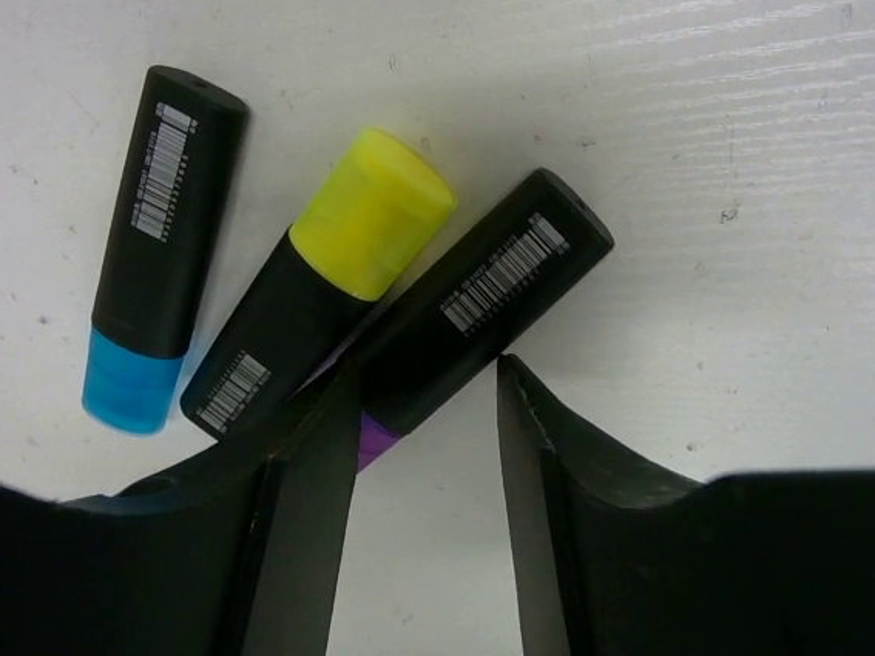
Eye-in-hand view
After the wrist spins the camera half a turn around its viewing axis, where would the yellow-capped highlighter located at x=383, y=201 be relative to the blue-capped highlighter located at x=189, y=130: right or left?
left
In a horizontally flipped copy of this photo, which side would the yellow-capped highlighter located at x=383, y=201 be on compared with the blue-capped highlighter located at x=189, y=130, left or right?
left
